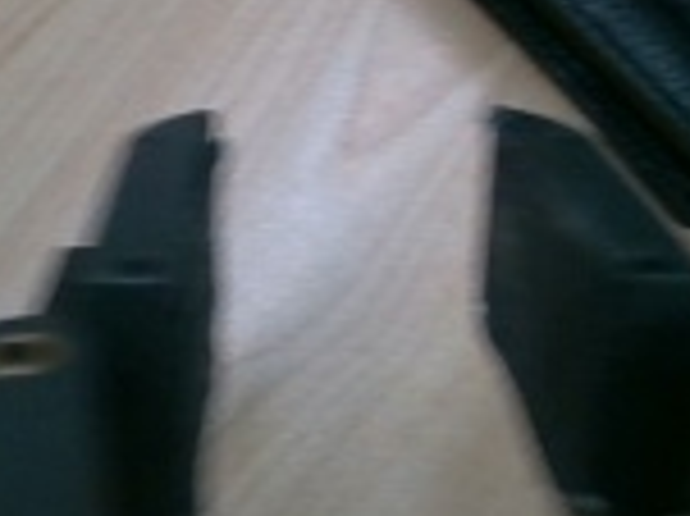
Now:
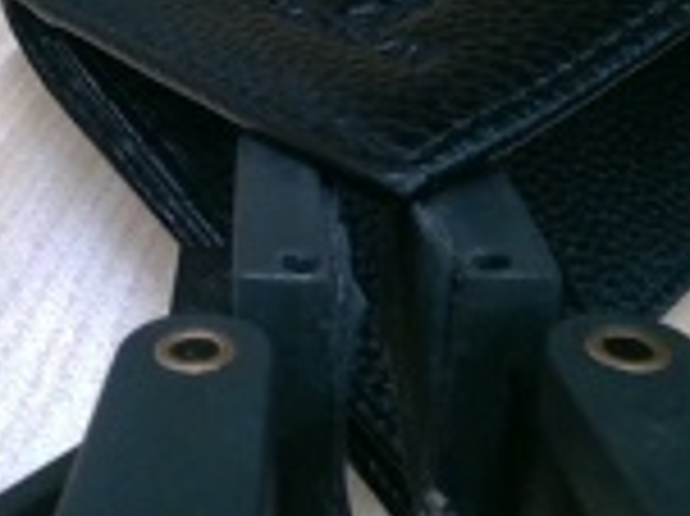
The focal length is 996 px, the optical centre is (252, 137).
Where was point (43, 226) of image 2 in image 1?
out of view
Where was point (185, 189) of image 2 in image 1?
out of view
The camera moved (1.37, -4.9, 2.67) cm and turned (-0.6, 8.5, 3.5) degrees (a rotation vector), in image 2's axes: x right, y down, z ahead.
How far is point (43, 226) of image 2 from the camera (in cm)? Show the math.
Match in image 1: out of view, so can't triangulate
Estimated depth: about 14.7 cm
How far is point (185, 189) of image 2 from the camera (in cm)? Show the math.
Match in image 1: out of view, so can't triangulate
Estimated depth: about 12.5 cm
